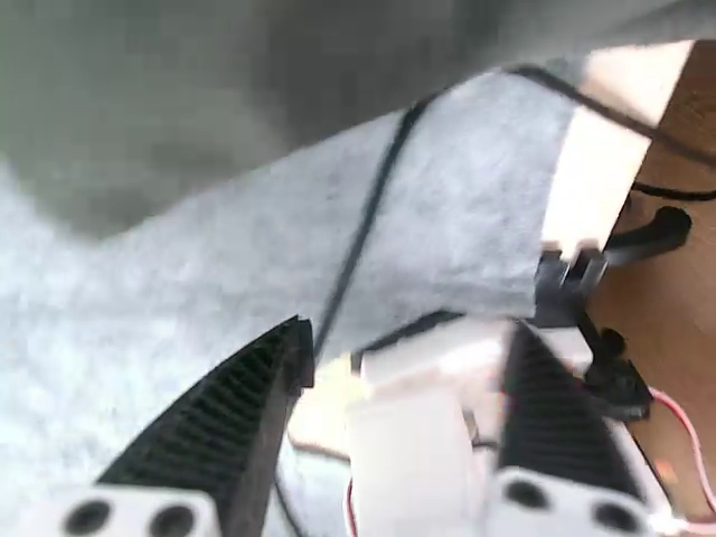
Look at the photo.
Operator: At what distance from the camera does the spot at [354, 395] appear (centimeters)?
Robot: 21.5
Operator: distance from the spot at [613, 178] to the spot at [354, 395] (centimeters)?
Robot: 12.9
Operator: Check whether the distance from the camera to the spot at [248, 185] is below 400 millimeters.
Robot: Yes.
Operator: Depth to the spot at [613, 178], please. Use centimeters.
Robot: 14.6
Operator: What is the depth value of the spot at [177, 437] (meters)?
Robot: 0.089
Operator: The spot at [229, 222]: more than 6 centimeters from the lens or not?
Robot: Yes.
